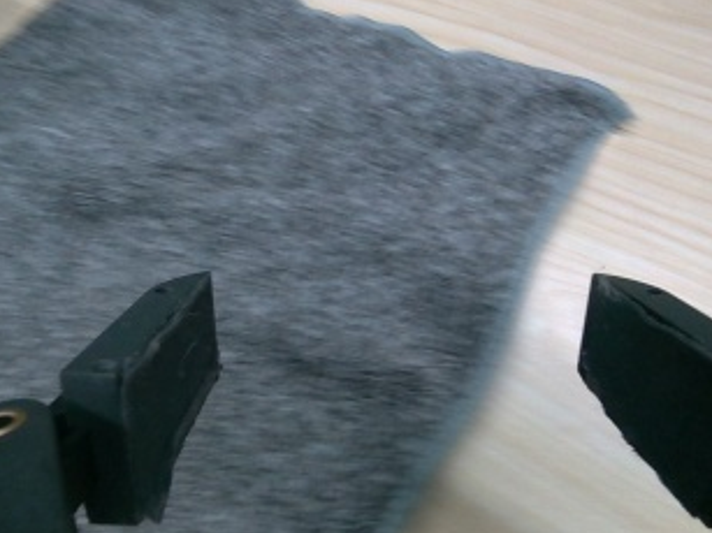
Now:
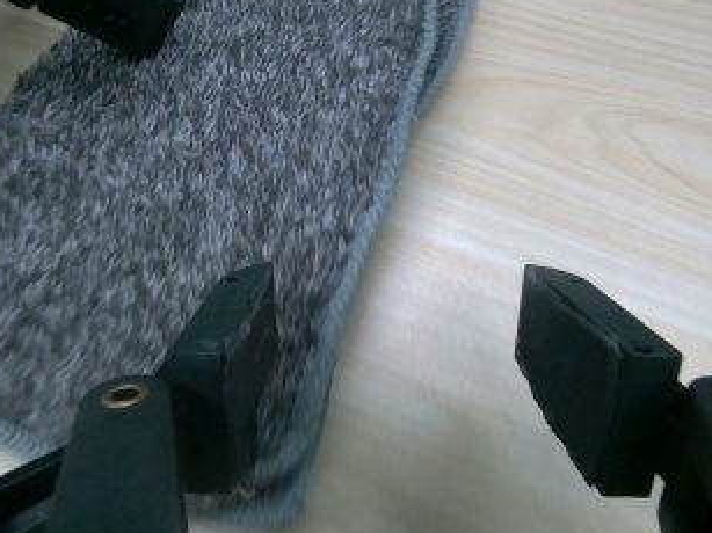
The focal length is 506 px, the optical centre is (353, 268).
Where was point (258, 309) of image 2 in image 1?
on the gripper
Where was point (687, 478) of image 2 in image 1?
on the gripper
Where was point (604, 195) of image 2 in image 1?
[537, 398]
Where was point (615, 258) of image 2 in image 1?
[531, 475]
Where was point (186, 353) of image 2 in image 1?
on the gripper
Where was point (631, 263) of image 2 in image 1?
[546, 483]
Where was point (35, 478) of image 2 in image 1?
on the gripper
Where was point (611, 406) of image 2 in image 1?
on the gripper
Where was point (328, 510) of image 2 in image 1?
out of view
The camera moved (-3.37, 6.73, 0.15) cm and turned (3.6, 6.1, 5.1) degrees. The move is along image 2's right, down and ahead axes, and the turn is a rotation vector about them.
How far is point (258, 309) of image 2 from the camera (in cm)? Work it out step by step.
Same point in image 1: it moves with the camera, so can't triangulate
Estimated depth ≈ 8.6 cm
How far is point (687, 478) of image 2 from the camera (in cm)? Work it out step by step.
Same point in image 1: it moves with the camera, so can't triangulate
Estimated depth ≈ 6.3 cm
